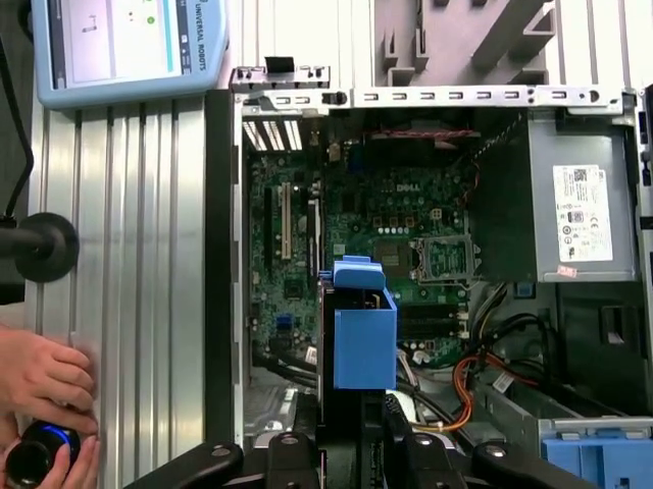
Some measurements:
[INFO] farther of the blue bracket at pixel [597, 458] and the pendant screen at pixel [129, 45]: The pendant screen.
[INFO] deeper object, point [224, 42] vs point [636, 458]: Point [224, 42].
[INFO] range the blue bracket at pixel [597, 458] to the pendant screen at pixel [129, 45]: 24.1 inches.
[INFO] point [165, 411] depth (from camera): 18.3 inches.
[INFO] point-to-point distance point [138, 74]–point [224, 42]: 4.3 inches.
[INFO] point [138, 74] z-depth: 18.4 inches.
